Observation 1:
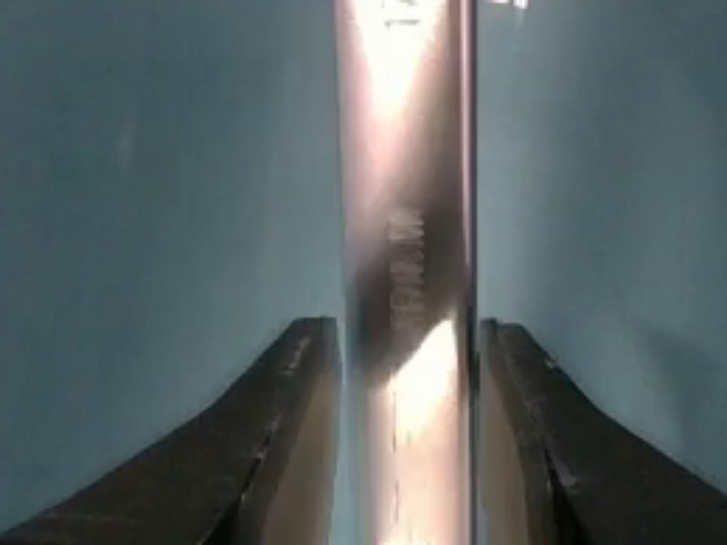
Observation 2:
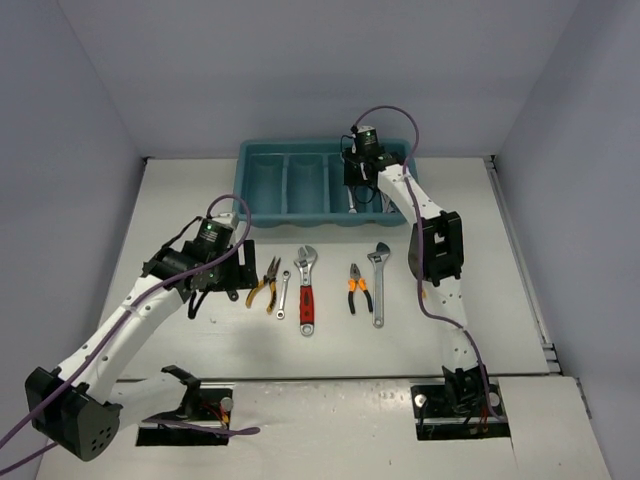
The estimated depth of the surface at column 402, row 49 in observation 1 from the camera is 5.2 inches.
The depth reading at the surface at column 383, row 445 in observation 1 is 5.8 inches.
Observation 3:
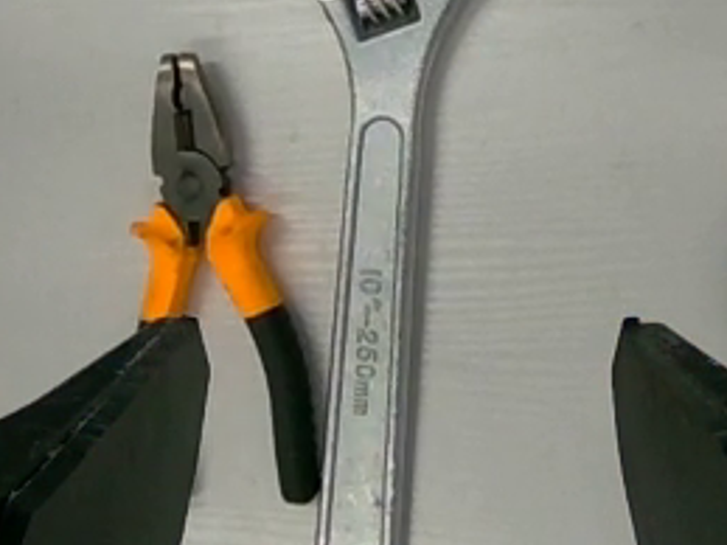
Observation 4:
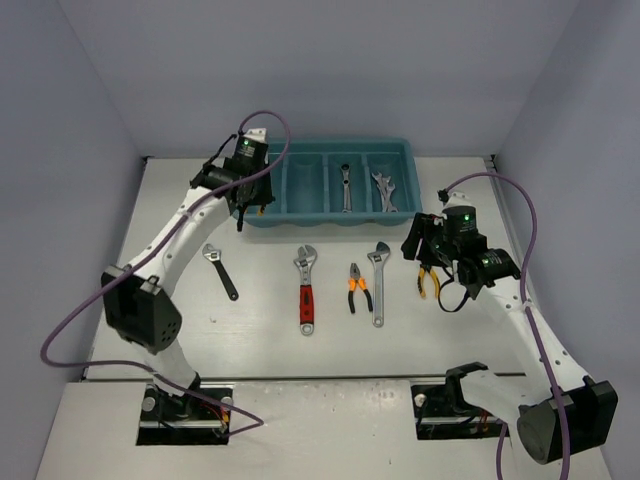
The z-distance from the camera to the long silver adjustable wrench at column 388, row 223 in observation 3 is 12.8 inches.
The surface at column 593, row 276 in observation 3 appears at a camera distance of 12.4 inches.
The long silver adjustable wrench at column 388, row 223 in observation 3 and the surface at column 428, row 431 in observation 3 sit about 2.5 inches from each other.
